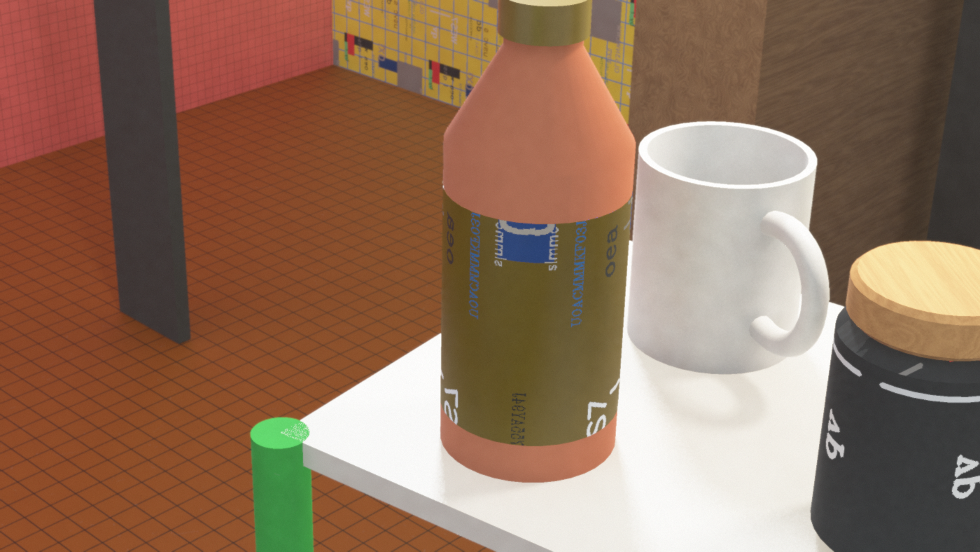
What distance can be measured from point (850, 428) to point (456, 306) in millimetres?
136

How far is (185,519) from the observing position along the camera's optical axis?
283.7 centimetres

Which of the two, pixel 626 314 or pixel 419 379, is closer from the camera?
pixel 419 379

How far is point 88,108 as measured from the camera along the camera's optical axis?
14.326 feet

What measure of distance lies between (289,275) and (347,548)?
105.7cm

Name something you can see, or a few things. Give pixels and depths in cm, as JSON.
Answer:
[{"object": "bottle", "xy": [535, 254], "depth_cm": 52.7}]

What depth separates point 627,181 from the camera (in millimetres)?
536

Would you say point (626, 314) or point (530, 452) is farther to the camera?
point (626, 314)

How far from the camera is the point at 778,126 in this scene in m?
2.22

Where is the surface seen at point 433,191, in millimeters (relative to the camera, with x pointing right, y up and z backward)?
(-143, 214, -4146)

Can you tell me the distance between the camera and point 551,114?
0.52 metres

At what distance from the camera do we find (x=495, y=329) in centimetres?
54.3

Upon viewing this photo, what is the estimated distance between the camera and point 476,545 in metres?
2.79

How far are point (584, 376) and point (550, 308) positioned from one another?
31 millimetres

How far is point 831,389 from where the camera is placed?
51.3 cm

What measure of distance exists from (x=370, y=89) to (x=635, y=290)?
166.21 inches

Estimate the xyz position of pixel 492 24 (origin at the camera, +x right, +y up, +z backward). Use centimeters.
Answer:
(0.7, 69.3, -450.1)

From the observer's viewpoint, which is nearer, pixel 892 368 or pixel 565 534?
pixel 892 368
